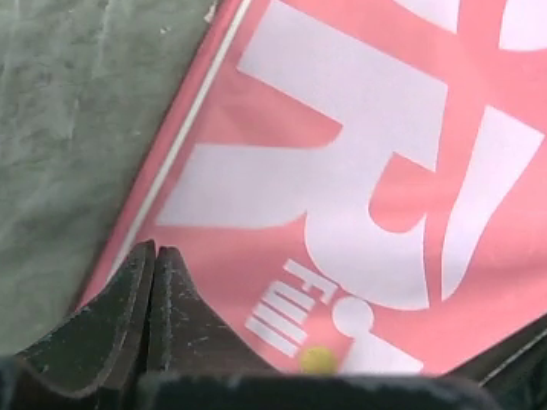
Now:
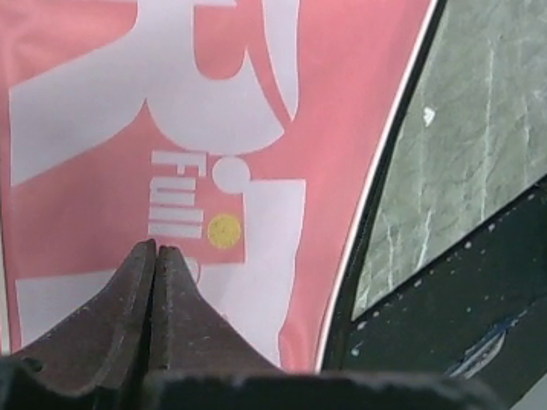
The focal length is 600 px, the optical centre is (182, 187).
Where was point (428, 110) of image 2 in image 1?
hidden
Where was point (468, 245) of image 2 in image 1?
hidden
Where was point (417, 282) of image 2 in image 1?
hidden
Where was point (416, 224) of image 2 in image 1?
hidden
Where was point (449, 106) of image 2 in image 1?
hidden
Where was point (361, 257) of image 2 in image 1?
hidden
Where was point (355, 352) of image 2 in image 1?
hidden
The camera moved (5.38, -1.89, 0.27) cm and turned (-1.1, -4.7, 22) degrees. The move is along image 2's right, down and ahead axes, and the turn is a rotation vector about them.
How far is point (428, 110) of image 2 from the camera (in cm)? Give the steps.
Same point in image 1: hidden, so can't triangulate
Depth ≈ 29.8 cm
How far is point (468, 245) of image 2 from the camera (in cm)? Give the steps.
Same point in image 1: hidden, so can't triangulate
Depth ≈ 32.3 cm
